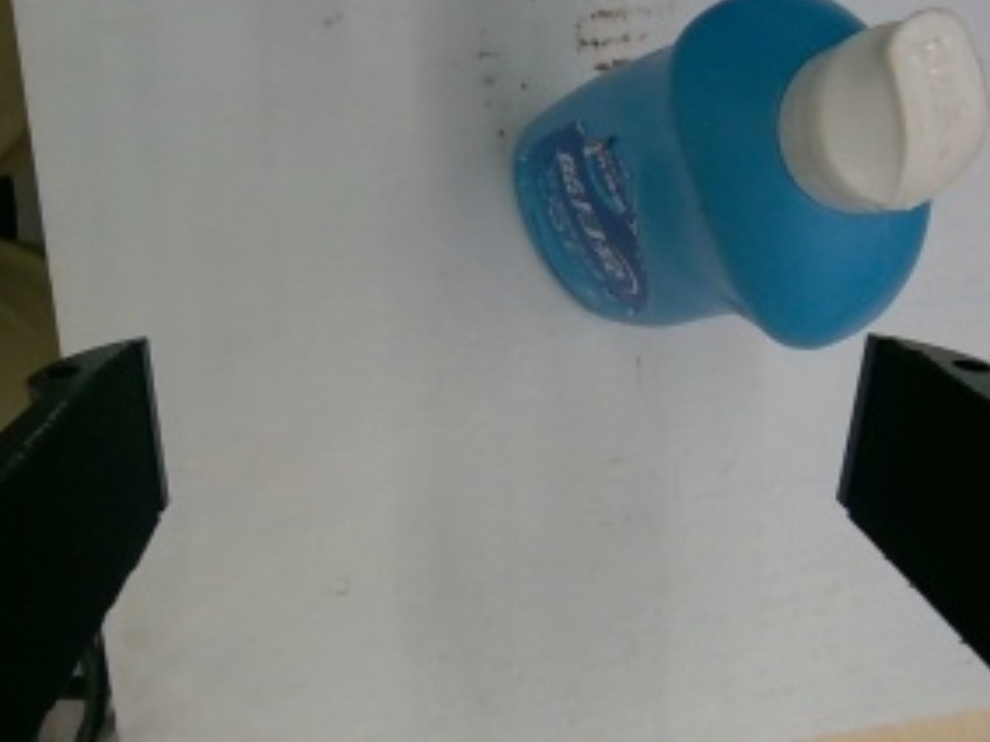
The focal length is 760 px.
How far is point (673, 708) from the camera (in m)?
0.337
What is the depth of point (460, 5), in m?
0.311
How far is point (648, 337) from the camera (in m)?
0.328
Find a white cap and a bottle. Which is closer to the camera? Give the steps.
White cap: pixel (886, 96), depth: about 13.5 cm
Bottle: pixel (732, 173), depth: about 16.4 cm
Compare the depths: 13.5 < 16.4
Closer to the camera: white cap
